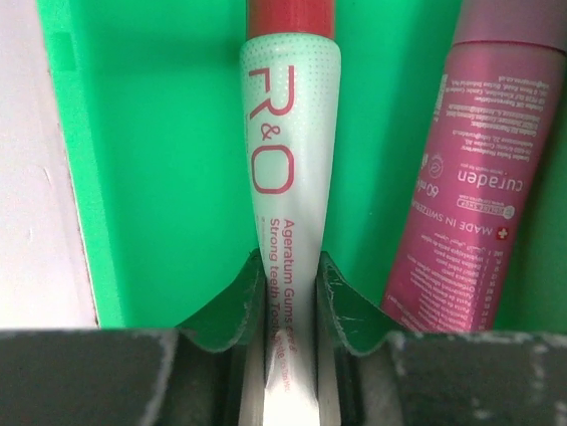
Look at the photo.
Estimate the distance from the camera to point <215, 0>.
Answer: I'd say 11.9 cm.
In terms of distance from the camera, by what margin does point <205, 187> exceed point <453, 200>?
Answer: by 2.2 cm
How far does the camera sit from point <65, 241>?
Answer: Around 24.4 cm.
Farther one, point <478, 380> or point <34, 315>?
Answer: Point <34, 315>.
Straight-line distance, point <65, 241> to point <205, 187>?
Answer: That's roughly 15.9 cm.
What's the z-distance of point <194, 218> from the camera?
Answer: Estimated at 12.9 cm.
